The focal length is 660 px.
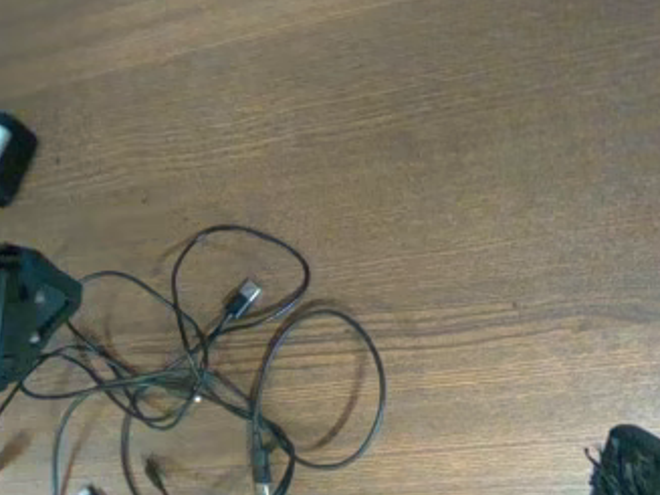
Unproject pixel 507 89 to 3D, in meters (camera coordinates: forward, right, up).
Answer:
(0.503, 0.135, 0.121)

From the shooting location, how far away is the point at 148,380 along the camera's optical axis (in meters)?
0.523

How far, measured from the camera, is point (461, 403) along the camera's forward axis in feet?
1.578

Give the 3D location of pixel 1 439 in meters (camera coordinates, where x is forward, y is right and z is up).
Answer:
(0.540, -0.276, -0.161)

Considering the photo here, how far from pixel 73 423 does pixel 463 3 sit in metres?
0.462

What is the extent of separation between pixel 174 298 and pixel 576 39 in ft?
1.218

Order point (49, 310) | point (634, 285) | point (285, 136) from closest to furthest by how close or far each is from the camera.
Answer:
point (49, 310)
point (634, 285)
point (285, 136)

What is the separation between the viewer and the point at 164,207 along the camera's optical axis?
54.0 centimetres

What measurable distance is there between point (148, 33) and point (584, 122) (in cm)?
36.9

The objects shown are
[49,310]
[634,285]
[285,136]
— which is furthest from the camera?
[285,136]

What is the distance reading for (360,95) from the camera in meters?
0.522

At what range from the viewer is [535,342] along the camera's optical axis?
0.477 metres

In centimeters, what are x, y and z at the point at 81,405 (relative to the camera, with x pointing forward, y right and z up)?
(53.1, -20.4, -12.9)

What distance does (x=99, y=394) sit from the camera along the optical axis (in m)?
0.530

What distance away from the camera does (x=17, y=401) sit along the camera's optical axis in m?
0.542

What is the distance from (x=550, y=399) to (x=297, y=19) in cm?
35.4

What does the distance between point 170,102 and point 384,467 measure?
34.0 cm

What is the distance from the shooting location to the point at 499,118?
50.1cm

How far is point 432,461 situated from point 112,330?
27.2cm

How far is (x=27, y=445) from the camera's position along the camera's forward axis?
1.756ft

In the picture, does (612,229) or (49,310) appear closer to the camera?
(49,310)

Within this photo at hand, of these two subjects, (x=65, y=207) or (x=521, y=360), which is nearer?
(x=521, y=360)
